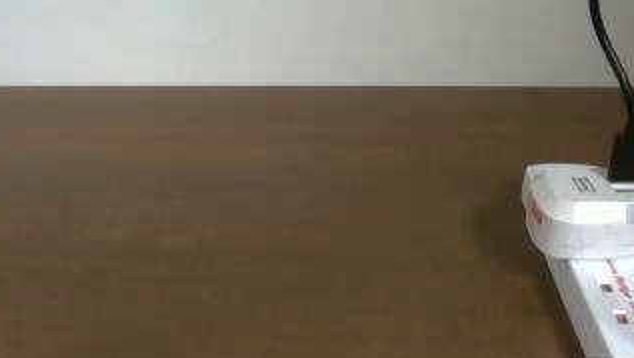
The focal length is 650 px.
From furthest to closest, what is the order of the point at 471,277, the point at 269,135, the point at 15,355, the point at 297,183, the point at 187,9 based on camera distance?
the point at 187,9 → the point at 269,135 → the point at 297,183 → the point at 471,277 → the point at 15,355

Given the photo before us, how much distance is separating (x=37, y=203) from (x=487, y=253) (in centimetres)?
30.7

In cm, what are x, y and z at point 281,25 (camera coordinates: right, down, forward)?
(-3.4, -14.5, 60.3)

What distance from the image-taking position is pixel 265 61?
62.1cm

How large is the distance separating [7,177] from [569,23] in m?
0.502

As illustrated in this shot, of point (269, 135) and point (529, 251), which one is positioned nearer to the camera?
point (529, 251)

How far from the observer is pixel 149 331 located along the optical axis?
0.345 meters

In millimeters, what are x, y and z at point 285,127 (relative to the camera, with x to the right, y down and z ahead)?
(-28, -45, 555)

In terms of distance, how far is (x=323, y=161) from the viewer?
507 mm

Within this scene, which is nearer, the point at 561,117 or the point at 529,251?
the point at 529,251

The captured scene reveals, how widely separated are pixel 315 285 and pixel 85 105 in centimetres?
33.4

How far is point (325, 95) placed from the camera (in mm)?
614

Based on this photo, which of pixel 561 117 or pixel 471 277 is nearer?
pixel 471 277

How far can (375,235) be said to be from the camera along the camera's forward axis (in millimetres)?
424

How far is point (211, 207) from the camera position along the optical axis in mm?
450

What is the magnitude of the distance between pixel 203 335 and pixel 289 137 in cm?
23.1

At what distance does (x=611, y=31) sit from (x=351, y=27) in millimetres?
235

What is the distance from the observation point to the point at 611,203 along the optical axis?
1.148ft

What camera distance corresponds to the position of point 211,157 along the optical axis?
1.671 feet

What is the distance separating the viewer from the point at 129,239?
0.416m

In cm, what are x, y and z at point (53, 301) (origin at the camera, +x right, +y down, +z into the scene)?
(-15.2, 7.0, 36.4)

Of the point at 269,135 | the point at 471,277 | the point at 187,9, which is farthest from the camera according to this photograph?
the point at 187,9

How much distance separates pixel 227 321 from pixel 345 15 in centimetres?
34.3
